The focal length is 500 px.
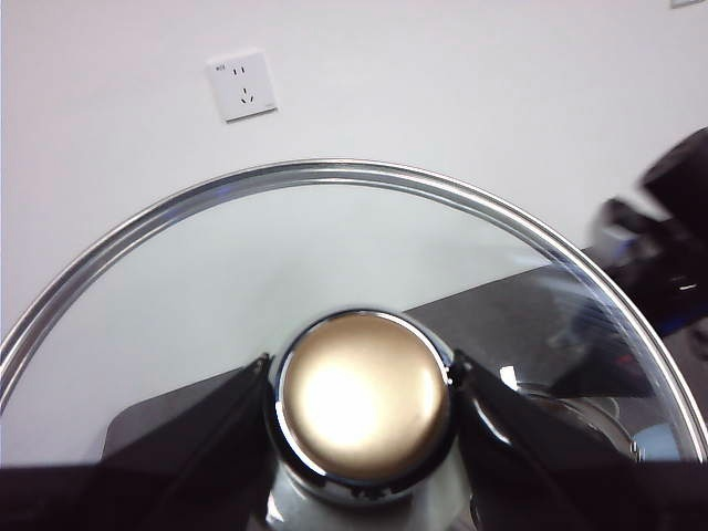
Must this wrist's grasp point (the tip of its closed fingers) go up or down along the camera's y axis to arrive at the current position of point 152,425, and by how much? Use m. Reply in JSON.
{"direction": "down", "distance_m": 0.216}

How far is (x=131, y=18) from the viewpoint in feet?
2.359

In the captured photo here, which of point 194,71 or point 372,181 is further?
point 194,71

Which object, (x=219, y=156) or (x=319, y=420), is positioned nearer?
(x=319, y=420)

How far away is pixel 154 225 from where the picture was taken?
235 mm

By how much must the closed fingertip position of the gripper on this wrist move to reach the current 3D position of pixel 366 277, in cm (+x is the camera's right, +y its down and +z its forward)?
(0.8, -0.9, 69.2)

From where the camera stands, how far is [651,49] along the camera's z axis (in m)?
0.968

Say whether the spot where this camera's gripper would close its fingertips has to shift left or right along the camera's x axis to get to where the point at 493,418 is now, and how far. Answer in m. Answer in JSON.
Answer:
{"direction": "right", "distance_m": 0.025}

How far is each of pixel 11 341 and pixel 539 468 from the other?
0.718ft

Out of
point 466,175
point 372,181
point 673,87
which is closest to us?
point 372,181

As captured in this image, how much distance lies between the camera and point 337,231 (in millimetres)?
785

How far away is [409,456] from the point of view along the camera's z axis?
0.102m

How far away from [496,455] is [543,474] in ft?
0.057

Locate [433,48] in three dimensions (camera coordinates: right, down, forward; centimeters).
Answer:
(12.0, -36.8, 85.0)

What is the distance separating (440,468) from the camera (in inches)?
4.33

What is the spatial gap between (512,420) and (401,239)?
0.722m

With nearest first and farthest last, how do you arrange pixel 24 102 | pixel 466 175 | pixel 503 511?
1. pixel 503 511
2. pixel 24 102
3. pixel 466 175

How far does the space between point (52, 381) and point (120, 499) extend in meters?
0.856

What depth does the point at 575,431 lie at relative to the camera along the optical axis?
0.089 meters

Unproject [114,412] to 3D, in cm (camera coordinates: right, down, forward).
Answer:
(-39.6, 23.3, 80.7)

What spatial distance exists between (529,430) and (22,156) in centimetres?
83.2

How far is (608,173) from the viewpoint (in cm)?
96.1

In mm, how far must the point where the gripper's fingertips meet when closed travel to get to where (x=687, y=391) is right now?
144

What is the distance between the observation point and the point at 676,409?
0.632 feet

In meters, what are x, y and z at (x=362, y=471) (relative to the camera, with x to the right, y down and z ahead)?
(0.000, 0.041, 0.100)

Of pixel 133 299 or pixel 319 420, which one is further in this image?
pixel 133 299

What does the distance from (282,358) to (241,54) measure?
0.751 meters
